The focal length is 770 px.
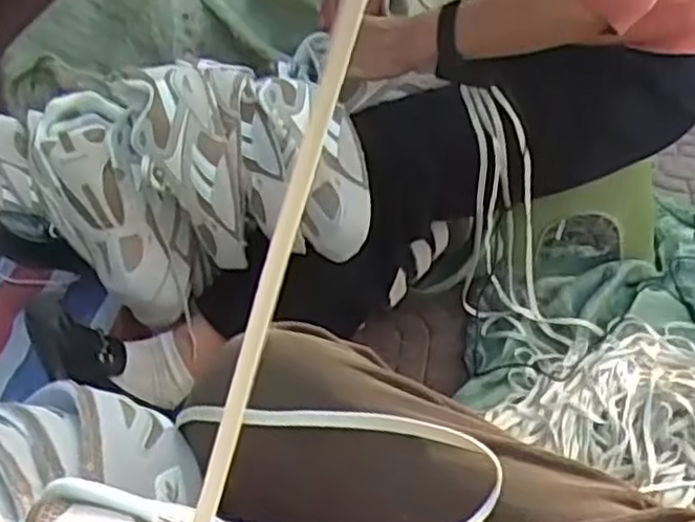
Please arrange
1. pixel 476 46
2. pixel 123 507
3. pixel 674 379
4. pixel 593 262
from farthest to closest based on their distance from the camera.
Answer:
1. pixel 593 262
2. pixel 674 379
3. pixel 476 46
4. pixel 123 507

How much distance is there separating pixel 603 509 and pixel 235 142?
56.7 centimetres

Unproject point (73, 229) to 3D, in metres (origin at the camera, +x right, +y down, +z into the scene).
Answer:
(-0.315, -0.037, 0.891)

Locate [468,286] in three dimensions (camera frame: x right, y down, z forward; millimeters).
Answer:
(173, 37, 1097)

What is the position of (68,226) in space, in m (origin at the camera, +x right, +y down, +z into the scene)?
(-0.323, -0.039, 0.897)

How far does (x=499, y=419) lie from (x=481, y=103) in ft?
1.21

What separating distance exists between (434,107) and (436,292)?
11.51 inches

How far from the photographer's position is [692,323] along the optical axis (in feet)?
3.40

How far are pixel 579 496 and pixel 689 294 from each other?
76.4cm

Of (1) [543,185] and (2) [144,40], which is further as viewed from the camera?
(2) [144,40]

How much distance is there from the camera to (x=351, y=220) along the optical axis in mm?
836

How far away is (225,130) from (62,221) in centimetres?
23.1

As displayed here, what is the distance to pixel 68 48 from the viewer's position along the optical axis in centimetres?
136.7

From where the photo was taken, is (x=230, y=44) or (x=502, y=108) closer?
(x=502, y=108)

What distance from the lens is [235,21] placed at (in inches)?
54.32

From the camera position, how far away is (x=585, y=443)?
87.0cm

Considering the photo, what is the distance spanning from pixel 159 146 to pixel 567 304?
1.993ft

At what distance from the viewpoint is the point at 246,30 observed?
1381 mm

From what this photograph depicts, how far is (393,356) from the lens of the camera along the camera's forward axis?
1116 mm

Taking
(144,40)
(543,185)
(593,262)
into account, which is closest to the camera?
(543,185)

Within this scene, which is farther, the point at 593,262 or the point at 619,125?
the point at 593,262

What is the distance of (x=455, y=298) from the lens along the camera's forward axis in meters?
1.09

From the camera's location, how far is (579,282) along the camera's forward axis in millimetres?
1120
